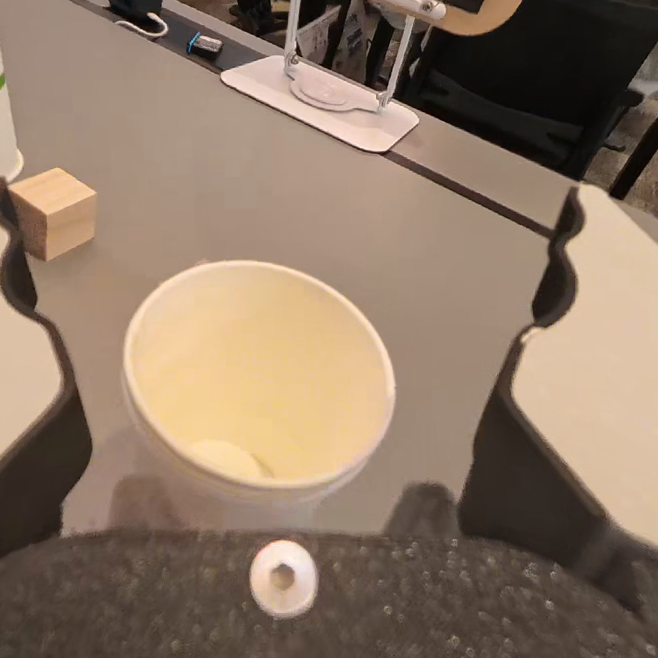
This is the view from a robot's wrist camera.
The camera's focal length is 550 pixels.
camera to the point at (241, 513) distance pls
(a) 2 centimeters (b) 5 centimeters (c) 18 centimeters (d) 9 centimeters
(c) 18 centimeters
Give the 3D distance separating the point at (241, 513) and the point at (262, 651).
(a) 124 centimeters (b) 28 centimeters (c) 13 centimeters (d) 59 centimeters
(c) 13 centimeters
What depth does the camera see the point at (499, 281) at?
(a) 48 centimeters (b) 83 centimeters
(a) 48 centimeters
